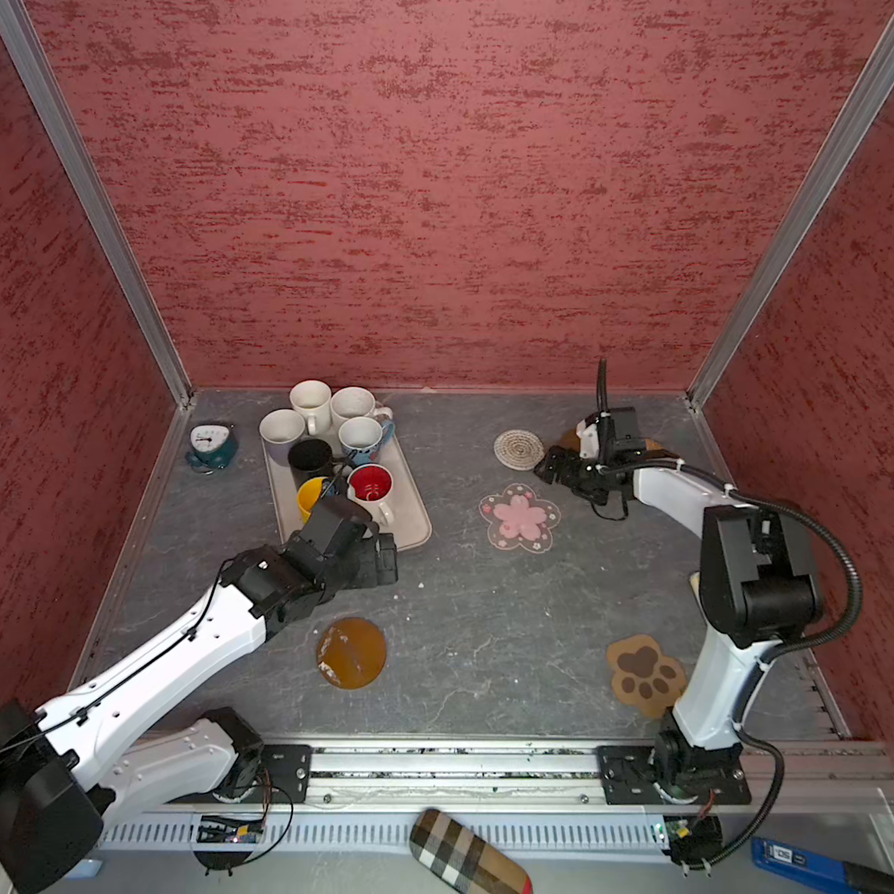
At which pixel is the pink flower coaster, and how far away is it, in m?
(517, 517), 1.031 m
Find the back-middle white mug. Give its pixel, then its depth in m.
(312, 398), 1.124 m
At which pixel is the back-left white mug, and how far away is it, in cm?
(280, 428), 107.8 cm
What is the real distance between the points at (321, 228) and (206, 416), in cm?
50.5
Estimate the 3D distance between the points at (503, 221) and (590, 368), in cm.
42.8
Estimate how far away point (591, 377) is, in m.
1.237
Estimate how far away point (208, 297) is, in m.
1.083
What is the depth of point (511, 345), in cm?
116.4
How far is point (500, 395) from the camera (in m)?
1.241
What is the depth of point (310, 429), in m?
1.061
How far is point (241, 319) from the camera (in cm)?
112.4
